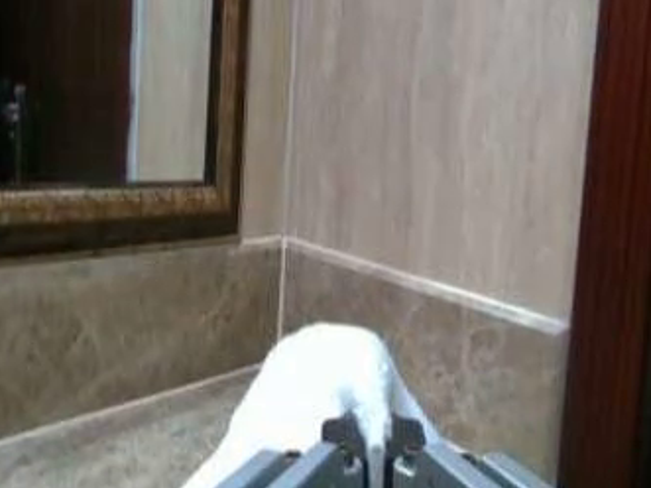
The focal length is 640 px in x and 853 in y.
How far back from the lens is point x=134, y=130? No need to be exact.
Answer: 104cm
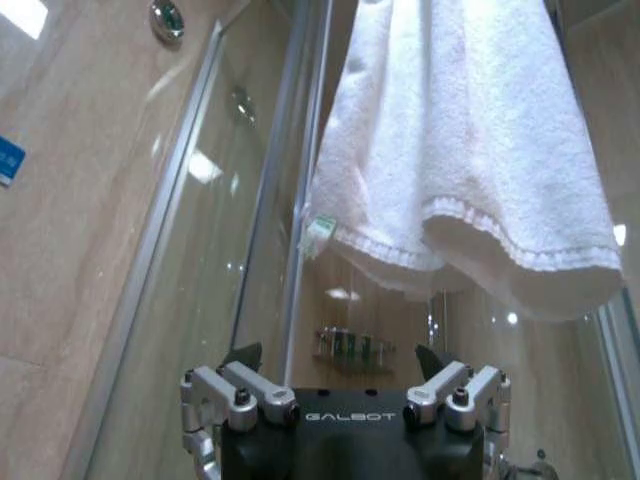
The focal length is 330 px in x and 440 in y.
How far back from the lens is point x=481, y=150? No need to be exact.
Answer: 35cm
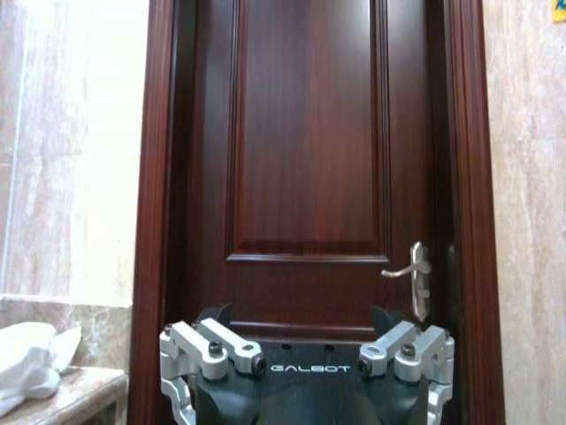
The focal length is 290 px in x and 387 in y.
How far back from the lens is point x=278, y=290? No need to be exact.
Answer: 79cm
